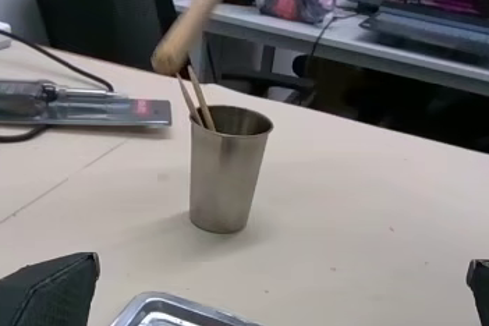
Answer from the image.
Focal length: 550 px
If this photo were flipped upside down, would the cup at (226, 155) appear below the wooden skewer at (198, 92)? No.
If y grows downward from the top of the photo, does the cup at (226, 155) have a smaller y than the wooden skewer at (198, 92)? No.
